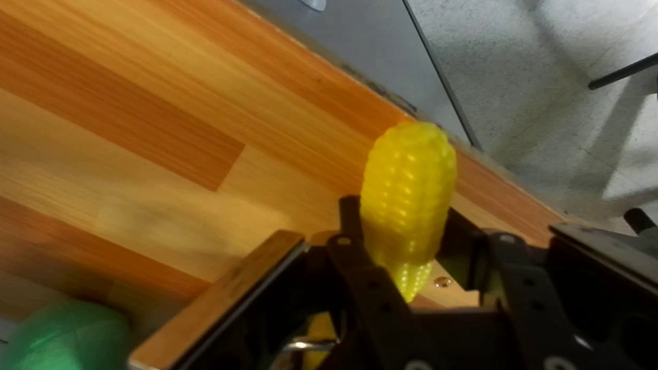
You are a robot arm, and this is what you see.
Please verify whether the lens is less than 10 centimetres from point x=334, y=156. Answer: no
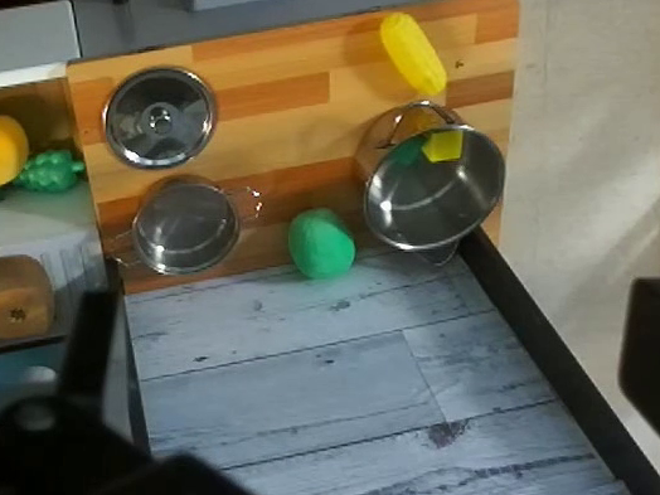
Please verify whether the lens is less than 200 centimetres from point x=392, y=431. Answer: yes
